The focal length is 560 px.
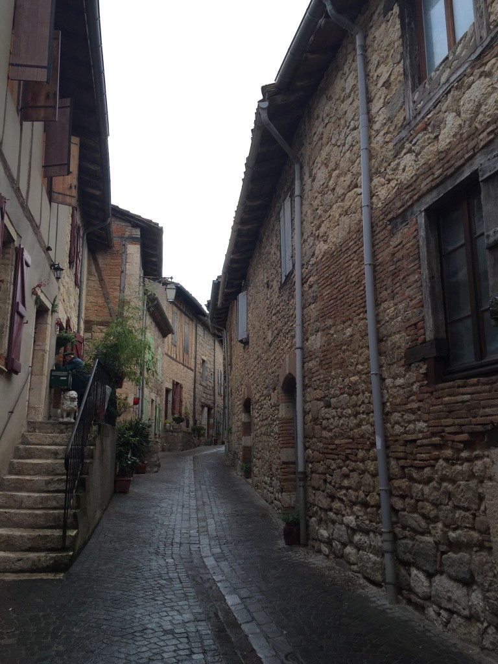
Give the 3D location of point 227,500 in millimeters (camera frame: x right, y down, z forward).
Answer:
(-387, 3007, 9977)

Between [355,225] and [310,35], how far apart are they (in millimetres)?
2338

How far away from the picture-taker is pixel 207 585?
5.28 metres

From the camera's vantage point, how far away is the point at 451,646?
368 cm

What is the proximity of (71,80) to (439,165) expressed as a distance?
639cm

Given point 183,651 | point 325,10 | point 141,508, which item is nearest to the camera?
point 183,651

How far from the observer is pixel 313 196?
284 inches

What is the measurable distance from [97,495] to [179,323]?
1872 cm

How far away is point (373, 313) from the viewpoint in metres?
5.25

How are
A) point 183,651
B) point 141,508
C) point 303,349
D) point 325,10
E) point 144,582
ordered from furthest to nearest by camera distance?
1. point 141,508
2. point 303,349
3. point 325,10
4. point 144,582
5. point 183,651

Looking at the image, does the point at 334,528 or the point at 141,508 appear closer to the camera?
the point at 334,528

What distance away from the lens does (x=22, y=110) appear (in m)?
6.79

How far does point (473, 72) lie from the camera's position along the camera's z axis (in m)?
4.14

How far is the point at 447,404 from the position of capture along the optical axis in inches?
164

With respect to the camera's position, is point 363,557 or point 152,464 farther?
point 152,464

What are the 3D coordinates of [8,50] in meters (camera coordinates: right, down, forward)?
(-2.68, -3.13, 6.23)

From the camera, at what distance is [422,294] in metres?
4.59

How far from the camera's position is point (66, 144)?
802 centimetres

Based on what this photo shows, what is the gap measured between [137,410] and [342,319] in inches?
417

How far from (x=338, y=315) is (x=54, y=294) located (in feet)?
16.8

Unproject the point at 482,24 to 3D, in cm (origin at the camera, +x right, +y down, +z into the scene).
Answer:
(170, -223, 407)

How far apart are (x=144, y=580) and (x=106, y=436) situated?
3864 mm
